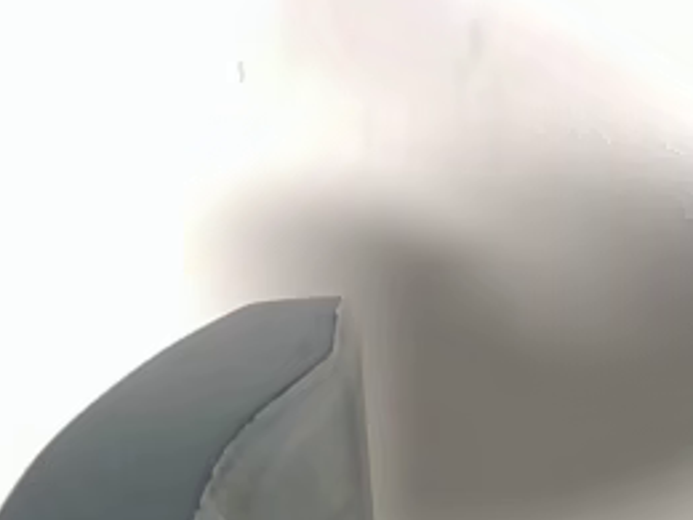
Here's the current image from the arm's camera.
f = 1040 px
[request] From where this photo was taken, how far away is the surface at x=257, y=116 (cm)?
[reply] approx. 21.2 centimetres
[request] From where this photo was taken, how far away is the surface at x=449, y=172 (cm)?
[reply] approx. 21.4 centimetres
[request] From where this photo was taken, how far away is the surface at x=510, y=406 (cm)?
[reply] approx. 23.2 centimetres
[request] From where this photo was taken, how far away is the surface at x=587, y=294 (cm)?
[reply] approx. 22.2 centimetres
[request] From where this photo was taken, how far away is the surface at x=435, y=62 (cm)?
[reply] approx. 20.7 centimetres
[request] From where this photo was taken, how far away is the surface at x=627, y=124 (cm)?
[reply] approx. 20.9 centimetres
